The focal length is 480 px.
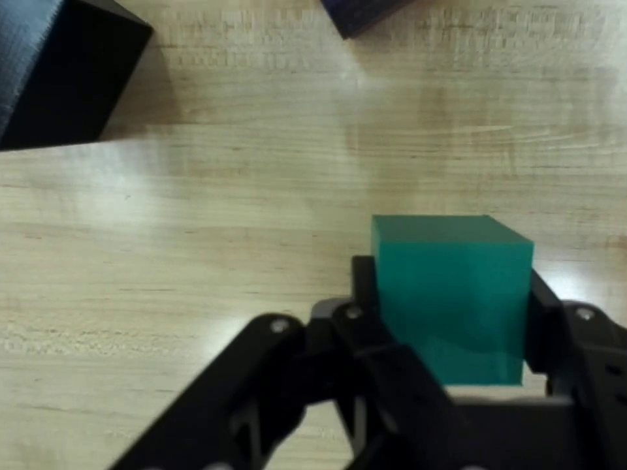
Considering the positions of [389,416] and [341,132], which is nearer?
[389,416]

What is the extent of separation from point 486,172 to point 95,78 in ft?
0.61

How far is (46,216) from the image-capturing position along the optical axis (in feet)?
0.91

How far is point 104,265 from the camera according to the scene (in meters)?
0.28

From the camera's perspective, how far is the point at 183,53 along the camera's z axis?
243 millimetres

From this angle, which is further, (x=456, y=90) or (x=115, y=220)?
(x=115, y=220)

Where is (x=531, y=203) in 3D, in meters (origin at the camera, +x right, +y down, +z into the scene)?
(0.109, -0.016, 0.232)

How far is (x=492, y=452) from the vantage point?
7.0 centimetres

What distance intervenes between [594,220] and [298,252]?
0.15m

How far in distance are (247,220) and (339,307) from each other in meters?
0.14

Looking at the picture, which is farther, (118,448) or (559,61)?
(118,448)

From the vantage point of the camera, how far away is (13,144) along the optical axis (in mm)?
202

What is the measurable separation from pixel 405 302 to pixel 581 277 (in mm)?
148

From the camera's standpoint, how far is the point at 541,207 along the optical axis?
232mm

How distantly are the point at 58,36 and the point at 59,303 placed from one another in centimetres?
16.0

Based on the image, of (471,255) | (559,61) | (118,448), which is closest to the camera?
(471,255)

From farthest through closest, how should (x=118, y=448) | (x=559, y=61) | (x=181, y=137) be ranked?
(x=118, y=448)
(x=181, y=137)
(x=559, y=61)

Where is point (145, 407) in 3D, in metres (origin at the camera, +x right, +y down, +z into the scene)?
(-0.099, 0.103, 0.295)

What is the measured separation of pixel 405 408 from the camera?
0.270 ft

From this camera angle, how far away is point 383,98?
23.1 cm

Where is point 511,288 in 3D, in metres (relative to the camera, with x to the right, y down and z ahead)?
(0.057, 0.016, 0.135)

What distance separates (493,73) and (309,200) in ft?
0.36

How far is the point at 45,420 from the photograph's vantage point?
30.9cm
